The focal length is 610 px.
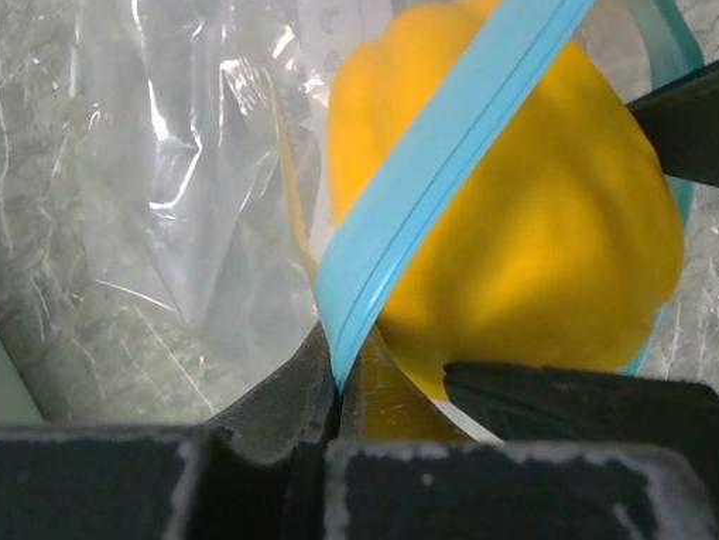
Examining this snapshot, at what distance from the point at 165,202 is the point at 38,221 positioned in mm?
79

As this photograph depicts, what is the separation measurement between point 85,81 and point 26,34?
0.04 meters

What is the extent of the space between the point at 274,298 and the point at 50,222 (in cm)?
13.7

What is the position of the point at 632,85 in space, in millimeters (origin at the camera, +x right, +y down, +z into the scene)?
(131, -88, 285)

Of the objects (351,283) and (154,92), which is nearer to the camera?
(351,283)

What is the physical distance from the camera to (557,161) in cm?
11.6

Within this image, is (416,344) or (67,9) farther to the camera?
(67,9)

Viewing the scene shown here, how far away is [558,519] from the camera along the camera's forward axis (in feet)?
0.10

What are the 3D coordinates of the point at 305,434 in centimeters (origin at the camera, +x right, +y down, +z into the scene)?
(-0.7, 2.0, 7.7)

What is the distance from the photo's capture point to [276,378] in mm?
100

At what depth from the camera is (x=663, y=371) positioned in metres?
0.33

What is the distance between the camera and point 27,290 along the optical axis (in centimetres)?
36.8

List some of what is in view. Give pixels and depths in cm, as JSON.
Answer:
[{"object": "zip-top bag", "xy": [161, 147], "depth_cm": 32.9}]

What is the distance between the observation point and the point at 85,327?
37.0cm

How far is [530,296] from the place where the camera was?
0.11 m

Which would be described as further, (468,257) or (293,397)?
(468,257)

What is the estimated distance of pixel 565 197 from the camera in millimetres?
114
